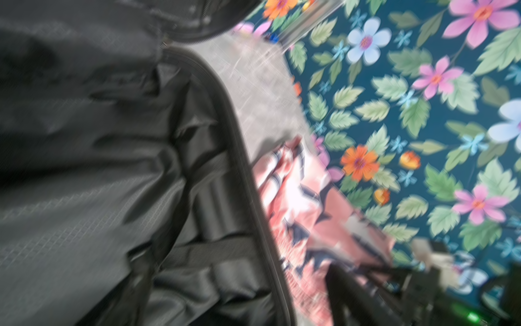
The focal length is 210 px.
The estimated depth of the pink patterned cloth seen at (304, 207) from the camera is 16.0 inches.
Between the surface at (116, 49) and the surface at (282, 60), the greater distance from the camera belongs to the surface at (282, 60).
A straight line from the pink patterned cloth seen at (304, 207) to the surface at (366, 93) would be 12.3 inches long.
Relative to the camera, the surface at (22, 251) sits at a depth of 6.1 inches.
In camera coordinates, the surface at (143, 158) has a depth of 8.7 inches.
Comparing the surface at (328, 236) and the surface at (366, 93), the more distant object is the surface at (366, 93).
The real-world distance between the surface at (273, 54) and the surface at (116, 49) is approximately 17.0 inches.
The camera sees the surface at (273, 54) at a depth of 20.8 inches.
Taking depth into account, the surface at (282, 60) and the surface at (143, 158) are 17.8 inches apart.
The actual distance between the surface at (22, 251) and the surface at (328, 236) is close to 16.2 inches.
